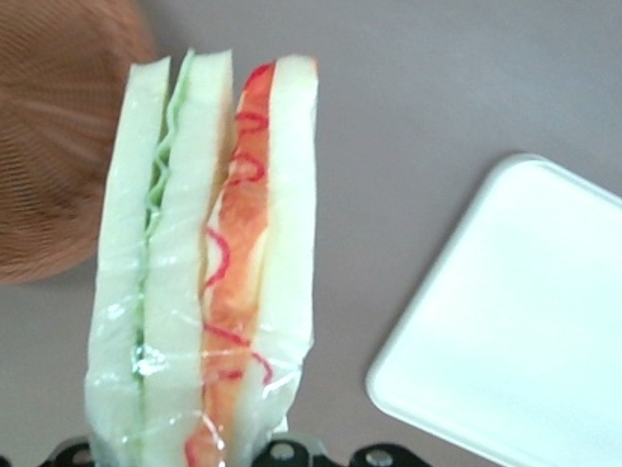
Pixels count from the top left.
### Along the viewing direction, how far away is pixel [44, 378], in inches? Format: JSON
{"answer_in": 21.6}

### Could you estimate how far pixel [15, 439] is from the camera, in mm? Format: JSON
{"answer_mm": 567}

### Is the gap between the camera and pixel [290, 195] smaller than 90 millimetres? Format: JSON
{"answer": false}

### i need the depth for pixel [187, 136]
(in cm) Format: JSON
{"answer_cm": 14.7}

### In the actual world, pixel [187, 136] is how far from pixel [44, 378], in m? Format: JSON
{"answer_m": 0.487}

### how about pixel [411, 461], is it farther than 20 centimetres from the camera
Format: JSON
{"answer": false}

